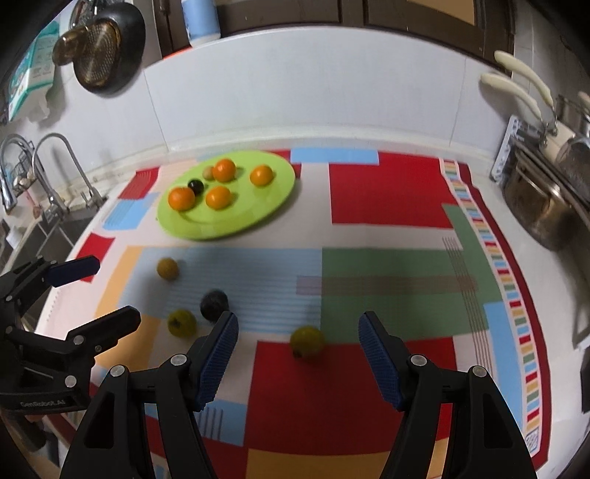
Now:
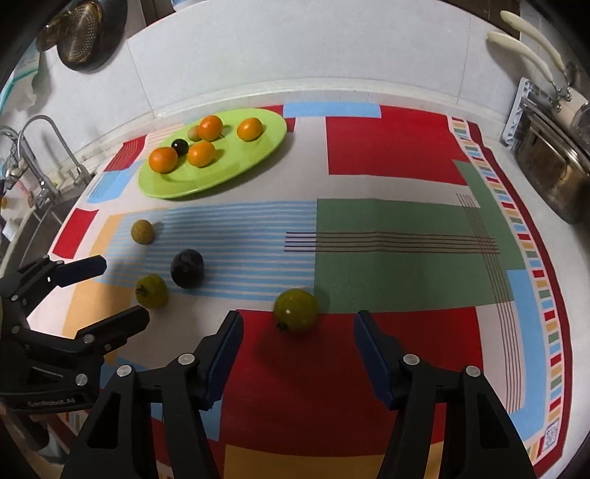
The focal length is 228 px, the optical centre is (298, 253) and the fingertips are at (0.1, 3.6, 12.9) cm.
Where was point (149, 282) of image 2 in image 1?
[180, 315]
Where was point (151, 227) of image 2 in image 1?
[176, 266]
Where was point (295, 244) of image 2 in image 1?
[305, 288]
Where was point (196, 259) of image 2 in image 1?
[222, 298]
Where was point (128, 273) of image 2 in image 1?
[154, 303]
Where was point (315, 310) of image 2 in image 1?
[322, 342]
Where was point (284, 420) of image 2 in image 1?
[297, 427]
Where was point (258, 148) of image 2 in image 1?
[269, 196]
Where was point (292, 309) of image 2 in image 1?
[304, 340]
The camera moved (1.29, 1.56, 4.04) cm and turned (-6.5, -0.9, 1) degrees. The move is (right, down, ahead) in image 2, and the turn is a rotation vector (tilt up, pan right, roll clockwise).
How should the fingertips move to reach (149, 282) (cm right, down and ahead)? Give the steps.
Match in image 1: (180, 315)
Lens distortion: too large to triangulate
Depth ≈ 14.6 cm
Right of the camera ≈ -11.4 cm
Down from the camera ≈ 2.2 cm
Offset = (right, down, depth) - fingertips = (-11.4, 2.2, 14.6) - (0.1, 3.6, 12.9) = (-11.5, -1.4, 1.7) cm
Between the fingers? no
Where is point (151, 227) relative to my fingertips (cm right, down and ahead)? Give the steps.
Match in image 1: (176, 266)
Lens distortion: too large to triangulate
Depth ≈ 19.4 cm
Right of the camera ≈ -14.9 cm
Down from the camera ≈ -2.6 cm
Offset = (right, down, depth) - fingertips = (-14.9, -2.6, 19.4) - (0.1, 3.6, 12.9) = (-15.0, -6.2, 6.5) cm
Between the fingers? no
